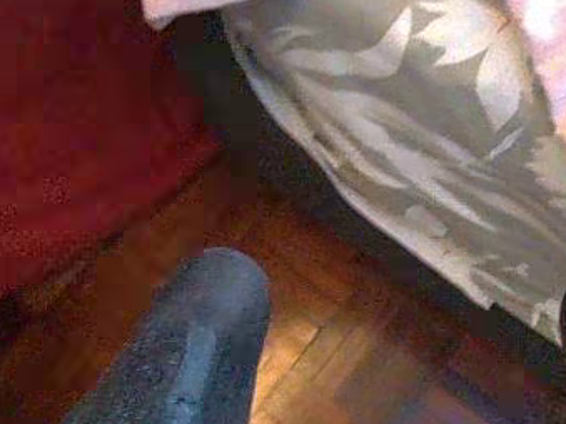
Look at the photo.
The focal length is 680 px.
I need to know which of pixel (553, 136) and pixel (358, 184) is farther from the camera.
I'd go with pixel (358, 184).
How far off is pixel (59, 159) from whoever took this picture? Round it.
60 centimetres from the camera.
Distance of the parquet floor at (316, 376) from the lens? Round it.
Around 66 centimetres.
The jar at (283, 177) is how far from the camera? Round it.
I can't find the jar in this picture.
